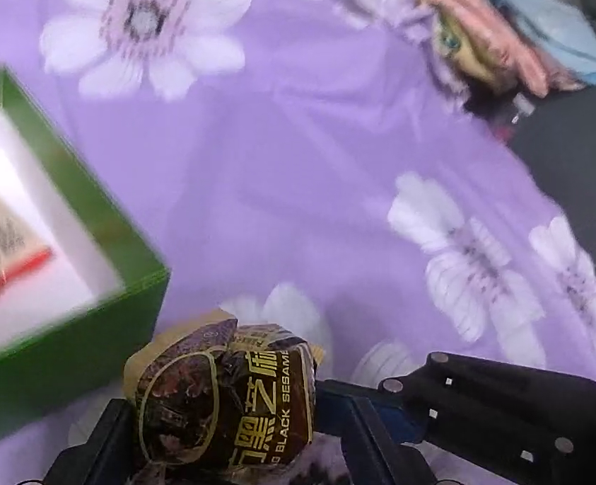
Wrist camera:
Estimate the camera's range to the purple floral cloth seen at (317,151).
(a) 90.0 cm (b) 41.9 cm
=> (b) 41.9 cm
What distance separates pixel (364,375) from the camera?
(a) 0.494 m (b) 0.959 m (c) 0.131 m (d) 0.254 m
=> (d) 0.254 m
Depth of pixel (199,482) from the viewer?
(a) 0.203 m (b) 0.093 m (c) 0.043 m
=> (b) 0.093 m
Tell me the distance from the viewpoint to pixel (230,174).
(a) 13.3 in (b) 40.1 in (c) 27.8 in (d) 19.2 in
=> (a) 13.3 in
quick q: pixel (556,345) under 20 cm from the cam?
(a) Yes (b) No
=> (b) No
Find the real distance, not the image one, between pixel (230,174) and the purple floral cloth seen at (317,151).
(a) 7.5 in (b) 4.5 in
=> (b) 4.5 in
